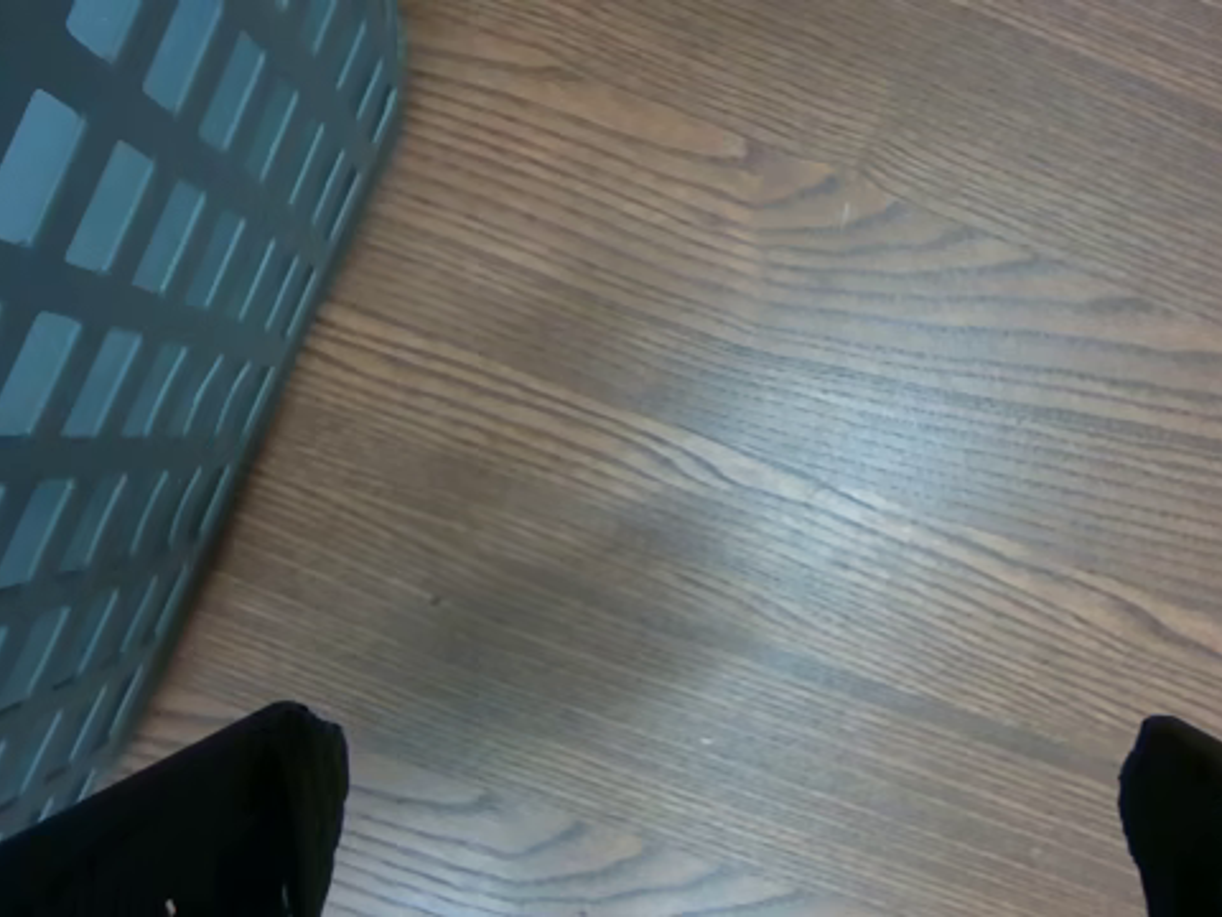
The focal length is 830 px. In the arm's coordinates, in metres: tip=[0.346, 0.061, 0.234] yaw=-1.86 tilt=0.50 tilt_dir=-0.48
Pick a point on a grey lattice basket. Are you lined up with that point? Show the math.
Grey lattice basket: at (148, 136)
Where the gripper would land: (662, 563)
Error right in the image ≈ -0.109 m
Error up in the image ≈ 0.101 m
Image right, in the arm's axes = (cos(yaw), sin(yaw)) = (cos(-1.86), sin(-1.86)) = (-0.285, -0.958)
Image up, in the arm's axes = (-sin(yaw), cos(yaw)) = (0.958, -0.285)
Move = error right × image right + error up × image up = -0.109 × (-0.285, -0.958) + 0.101 × (0.958, -0.285) = (0.128, 0.076) m
Goal = tip + move = (0.346, 0.061) + (0.128, 0.076) = (0.474, 0.137) m
Distance to move = √(0.128² + 0.076²) = 0.149 m
Lined up (within 0.02 m)? 0.149 ≥ 0.02, so no
